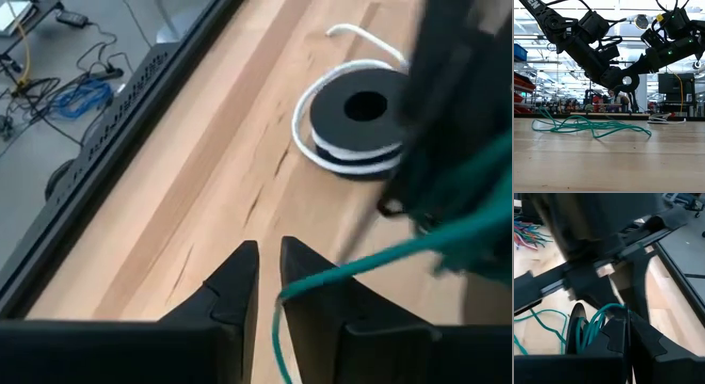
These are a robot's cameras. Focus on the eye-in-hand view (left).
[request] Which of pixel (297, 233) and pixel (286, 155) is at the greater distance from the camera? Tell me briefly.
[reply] I think pixel (286, 155).
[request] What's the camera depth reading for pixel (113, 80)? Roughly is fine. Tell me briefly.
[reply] I'd say 173 centimeters.
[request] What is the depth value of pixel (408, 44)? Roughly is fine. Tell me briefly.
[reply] Its depth is about 28 centimeters.
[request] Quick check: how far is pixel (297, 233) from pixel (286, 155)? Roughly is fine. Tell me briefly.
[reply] The distance is about 6 centimeters.
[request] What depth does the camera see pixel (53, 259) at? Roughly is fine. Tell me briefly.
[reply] That's 25 centimeters.
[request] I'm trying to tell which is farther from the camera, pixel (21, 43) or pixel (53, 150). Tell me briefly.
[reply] It would be pixel (21, 43).
